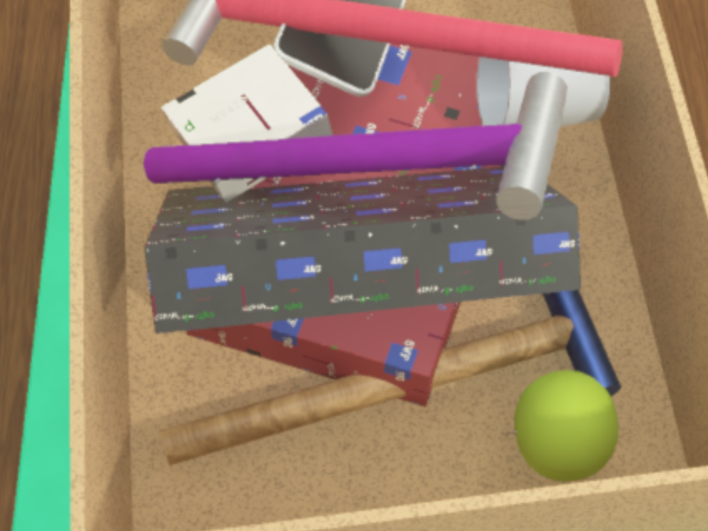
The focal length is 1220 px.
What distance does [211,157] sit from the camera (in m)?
0.81

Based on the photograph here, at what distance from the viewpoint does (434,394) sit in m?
0.88

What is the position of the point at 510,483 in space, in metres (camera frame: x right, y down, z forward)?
(0.109, 0.153, 0.846)

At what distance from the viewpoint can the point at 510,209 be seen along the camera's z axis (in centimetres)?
71.1

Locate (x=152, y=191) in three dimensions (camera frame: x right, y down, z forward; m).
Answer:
(-0.155, -0.058, 0.962)

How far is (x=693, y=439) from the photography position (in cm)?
83.0

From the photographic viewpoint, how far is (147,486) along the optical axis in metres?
0.85

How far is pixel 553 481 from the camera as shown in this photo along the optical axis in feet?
2.78

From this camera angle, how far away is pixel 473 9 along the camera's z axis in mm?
1052

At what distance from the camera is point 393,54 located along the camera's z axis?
3.142 feet

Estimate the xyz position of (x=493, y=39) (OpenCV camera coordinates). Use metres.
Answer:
(0.095, -0.154, 0.822)

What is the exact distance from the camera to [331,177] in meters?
0.90
